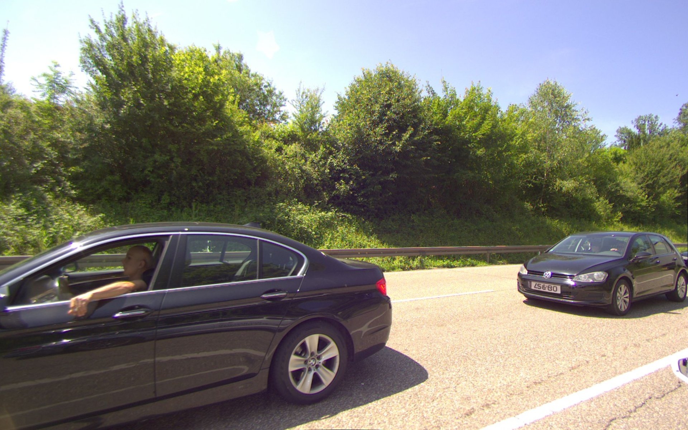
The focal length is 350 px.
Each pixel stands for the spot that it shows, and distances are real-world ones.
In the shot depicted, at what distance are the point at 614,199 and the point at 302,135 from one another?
28.9 m

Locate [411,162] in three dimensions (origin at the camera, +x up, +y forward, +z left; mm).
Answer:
(2554, 16862, -3118)

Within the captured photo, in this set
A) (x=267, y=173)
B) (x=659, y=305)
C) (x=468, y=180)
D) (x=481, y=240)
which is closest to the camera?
(x=659, y=305)

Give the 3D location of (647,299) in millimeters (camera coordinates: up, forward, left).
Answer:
(-1579, 7047, -6008)

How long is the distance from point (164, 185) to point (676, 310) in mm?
14247

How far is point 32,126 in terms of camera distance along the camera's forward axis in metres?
13.0

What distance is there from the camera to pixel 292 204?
561 inches

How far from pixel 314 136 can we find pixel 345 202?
3.54 m

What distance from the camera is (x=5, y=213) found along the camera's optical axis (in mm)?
10339

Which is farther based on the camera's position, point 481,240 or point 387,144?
point 481,240

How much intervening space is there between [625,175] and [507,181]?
17.2 m

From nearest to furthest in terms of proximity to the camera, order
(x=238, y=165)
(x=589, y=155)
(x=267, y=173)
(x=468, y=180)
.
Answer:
(x=238, y=165) → (x=267, y=173) → (x=468, y=180) → (x=589, y=155)

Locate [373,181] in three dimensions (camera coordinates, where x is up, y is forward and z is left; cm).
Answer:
(160, 1633, -122)

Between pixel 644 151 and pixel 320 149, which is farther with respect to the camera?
pixel 644 151

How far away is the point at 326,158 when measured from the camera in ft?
54.2

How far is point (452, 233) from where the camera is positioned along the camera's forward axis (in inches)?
701

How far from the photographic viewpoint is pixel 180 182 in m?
13.0

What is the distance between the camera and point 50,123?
483 inches

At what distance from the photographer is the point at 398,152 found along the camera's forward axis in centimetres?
1670

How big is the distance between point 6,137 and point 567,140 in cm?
2780

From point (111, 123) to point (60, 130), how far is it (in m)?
1.63

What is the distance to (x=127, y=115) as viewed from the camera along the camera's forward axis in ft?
41.4

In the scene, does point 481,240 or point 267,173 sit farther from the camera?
point 481,240
